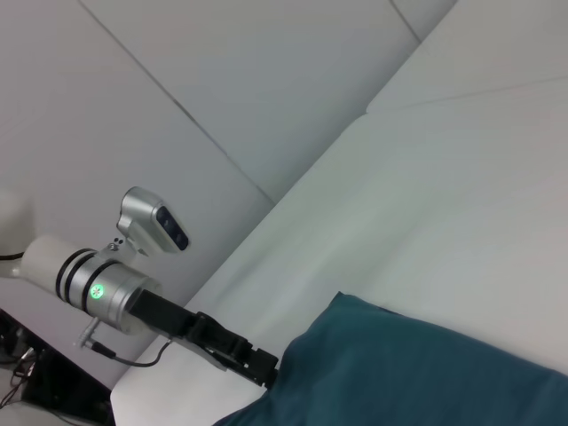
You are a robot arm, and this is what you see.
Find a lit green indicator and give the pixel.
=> 94,289
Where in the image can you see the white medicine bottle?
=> This image doesn't seem to have a white medicine bottle in it.
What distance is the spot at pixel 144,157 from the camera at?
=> The depth is 33.6 inches.
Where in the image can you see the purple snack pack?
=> I can't find the purple snack pack in this picture.
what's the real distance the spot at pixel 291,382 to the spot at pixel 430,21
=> Somewhere around 30.6 inches.
